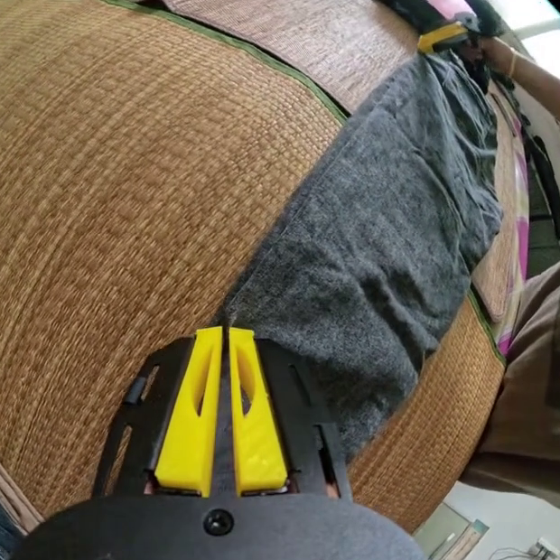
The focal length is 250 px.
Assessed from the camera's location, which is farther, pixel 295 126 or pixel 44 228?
pixel 295 126

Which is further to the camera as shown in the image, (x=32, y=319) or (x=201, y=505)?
(x=32, y=319)

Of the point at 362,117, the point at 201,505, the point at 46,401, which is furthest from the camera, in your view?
the point at 362,117

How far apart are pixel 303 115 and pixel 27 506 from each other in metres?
0.548

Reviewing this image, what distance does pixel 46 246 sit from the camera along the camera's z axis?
0.158 metres

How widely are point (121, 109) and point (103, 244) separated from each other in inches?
5.54

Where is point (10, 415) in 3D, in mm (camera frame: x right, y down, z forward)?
(-251, 119, 123)

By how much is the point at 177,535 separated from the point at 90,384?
19.8cm

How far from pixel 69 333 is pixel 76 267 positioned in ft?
0.189

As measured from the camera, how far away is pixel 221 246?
0.736 feet

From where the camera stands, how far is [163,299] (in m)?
0.200

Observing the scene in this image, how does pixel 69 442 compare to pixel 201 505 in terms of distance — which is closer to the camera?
pixel 201 505

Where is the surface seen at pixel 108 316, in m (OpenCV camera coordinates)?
(-0.141, 0.026, 0.178)

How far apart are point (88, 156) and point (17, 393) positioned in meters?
0.233

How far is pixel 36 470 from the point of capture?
0.409 ft

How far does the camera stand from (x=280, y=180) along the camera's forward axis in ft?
0.834

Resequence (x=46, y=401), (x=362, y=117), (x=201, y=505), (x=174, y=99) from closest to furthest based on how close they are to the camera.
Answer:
(x=201, y=505), (x=46, y=401), (x=174, y=99), (x=362, y=117)

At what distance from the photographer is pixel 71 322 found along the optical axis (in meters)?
0.164

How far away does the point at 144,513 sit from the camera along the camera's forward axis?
0.035m

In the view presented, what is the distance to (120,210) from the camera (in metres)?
0.188

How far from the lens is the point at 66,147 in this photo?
0.167m

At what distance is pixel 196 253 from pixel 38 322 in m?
0.156

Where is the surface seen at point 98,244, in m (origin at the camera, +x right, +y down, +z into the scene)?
(-0.150, -0.036, 0.179)
